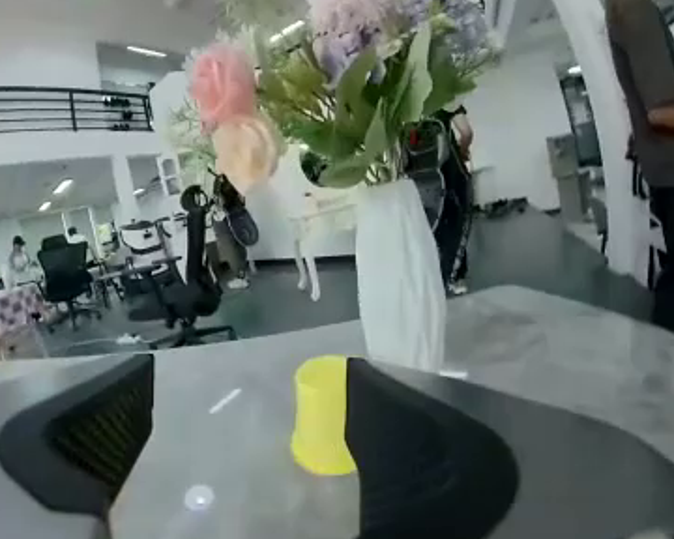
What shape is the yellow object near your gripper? Roughly cylindrical
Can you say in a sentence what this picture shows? Two dark gripper fingers reach over a grey table near a yellow cup, with a white vase of flowers behind it and an office-like room in the background.
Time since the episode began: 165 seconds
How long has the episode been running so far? 165 seconds
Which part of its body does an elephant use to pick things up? An elephant picks things up with its trunk.
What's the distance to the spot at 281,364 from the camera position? That's 38 cm.
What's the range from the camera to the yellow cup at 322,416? Maybe 21 cm.
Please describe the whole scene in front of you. A grey tabletop fills the foreground, holding a small yellow item and a white vase of pink, peach and purple flowers. Beyond it is a bright indoor space with office chairs, desks and several people. A railing runs along an upper level on the left.
